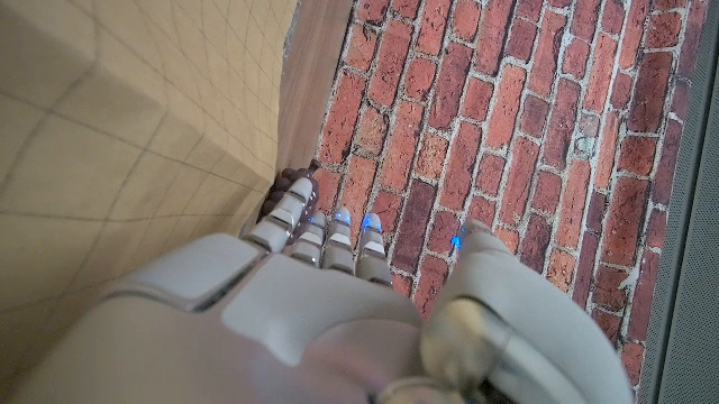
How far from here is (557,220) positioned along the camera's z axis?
0.56 meters

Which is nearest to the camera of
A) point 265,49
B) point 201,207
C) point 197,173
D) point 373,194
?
point 197,173

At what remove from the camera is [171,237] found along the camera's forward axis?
13.2 cm

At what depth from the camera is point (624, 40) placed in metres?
0.59

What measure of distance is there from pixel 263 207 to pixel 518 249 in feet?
1.74

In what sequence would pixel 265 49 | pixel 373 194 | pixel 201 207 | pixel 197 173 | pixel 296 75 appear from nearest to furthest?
pixel 197 173 < pixel 201 207 < pixel 265 49 < pixel 296 75 < pixel 373 194

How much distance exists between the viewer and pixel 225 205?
0.18 metres

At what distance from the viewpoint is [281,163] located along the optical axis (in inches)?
13.19

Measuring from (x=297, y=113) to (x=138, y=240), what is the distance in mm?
276

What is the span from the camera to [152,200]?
10.4 centimetres

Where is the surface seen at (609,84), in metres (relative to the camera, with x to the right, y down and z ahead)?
(0.575, -0.273, 0.585)

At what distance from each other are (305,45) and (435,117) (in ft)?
1.06

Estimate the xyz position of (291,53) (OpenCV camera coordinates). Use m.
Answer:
(-0.081, -0.162, 0.278)

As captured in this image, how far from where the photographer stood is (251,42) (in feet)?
0.63

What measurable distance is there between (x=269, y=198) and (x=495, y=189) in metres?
0.47

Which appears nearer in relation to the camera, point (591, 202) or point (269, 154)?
point (269, 154)

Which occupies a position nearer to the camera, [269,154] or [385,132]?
[269,154]

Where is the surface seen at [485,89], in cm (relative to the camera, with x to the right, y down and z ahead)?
(27.0, -25.0, 55.5)

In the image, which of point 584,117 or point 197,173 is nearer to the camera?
point 197,173

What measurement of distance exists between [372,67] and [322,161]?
21.7 centimetres

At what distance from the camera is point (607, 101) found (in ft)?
1.92

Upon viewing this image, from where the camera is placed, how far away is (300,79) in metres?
0.33

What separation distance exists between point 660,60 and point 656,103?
102 mm
